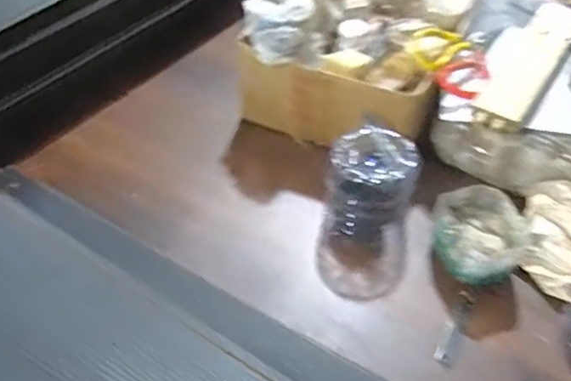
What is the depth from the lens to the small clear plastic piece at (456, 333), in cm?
64.6
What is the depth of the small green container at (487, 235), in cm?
68.3
